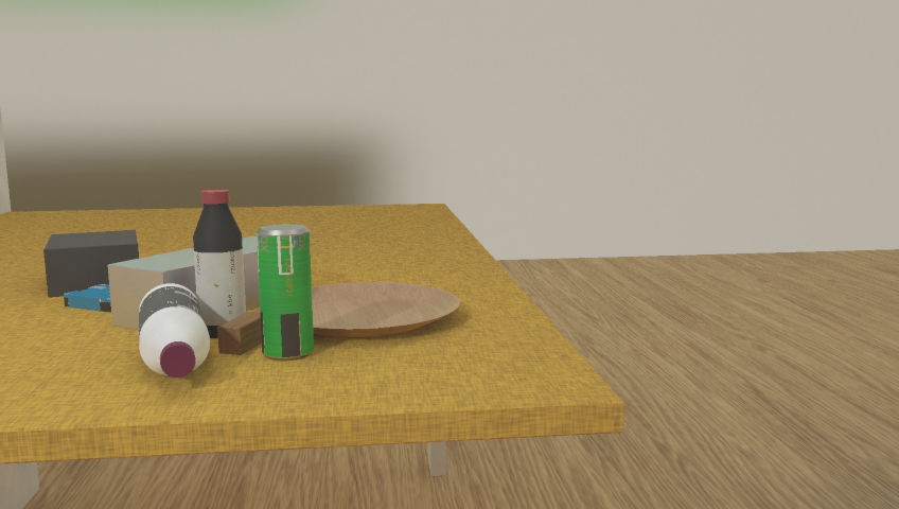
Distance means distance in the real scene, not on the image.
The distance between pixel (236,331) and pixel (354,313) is 18.6 centimeters.
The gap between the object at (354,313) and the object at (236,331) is 0.7 centimeters.
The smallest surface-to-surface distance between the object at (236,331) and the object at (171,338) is 1.2 centimeters.
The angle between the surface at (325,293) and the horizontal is 29°.
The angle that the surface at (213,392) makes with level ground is 0°.
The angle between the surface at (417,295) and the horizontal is 27°.
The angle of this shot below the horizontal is 10°.
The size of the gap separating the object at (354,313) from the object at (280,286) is 1.0 centimeters.
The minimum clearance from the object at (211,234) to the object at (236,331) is 1.4 centimeters.
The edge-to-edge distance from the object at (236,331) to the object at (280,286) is 2.0 centimeters.
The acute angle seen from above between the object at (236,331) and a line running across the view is 76°.
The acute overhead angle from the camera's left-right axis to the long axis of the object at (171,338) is 69°.
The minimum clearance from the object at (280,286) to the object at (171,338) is 5.3 centimeters.
